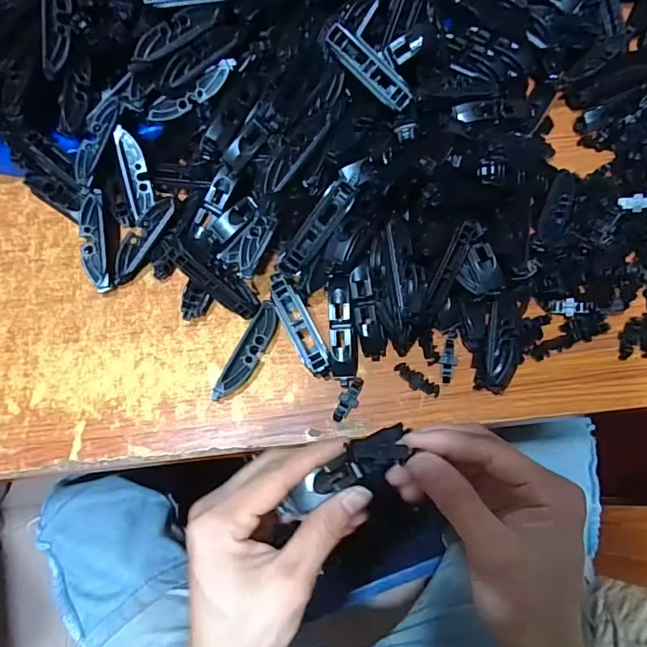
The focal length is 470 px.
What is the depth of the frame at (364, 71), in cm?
32.9
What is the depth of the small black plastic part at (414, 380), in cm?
34.2
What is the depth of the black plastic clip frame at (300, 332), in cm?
34.7
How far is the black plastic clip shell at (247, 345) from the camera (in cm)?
34.1
